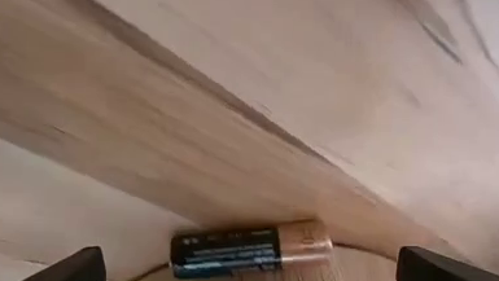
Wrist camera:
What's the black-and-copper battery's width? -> 0.013 metres.
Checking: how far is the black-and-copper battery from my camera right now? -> 0.133 metres.
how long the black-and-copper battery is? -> 0.052 metres.
